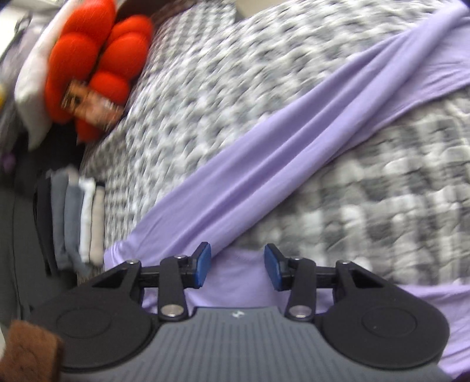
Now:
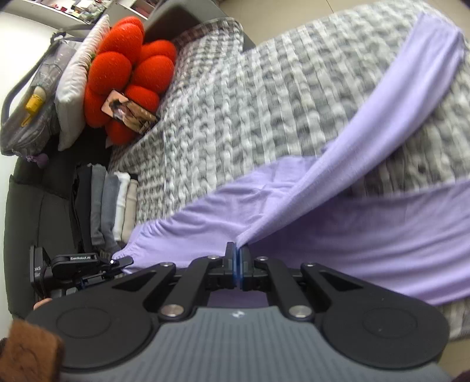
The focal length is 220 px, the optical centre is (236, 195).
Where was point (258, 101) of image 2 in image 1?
[248, 94]
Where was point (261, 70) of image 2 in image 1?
[254, 48]
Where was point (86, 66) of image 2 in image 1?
[47, 54]
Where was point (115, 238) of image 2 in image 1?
[83, 259]
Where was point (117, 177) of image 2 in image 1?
[79, 187]
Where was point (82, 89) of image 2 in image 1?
[42, 82]
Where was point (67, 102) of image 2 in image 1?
[24, 99]
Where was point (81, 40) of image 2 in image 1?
[47, 23]
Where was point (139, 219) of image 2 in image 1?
[108, 236]
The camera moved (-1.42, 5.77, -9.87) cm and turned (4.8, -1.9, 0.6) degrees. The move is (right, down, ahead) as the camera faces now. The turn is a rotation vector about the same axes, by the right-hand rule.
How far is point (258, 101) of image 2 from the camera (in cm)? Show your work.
Same point in image 1: (248, 94)
Lens distortion: too large to triangulate
Depth by eye ≈ 29.1 cm
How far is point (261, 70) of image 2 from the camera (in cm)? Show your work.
Same point in image 1: (254, 48)
Lens distortion: too large to triangulate
Depth by eye ≈ 30.1 cm
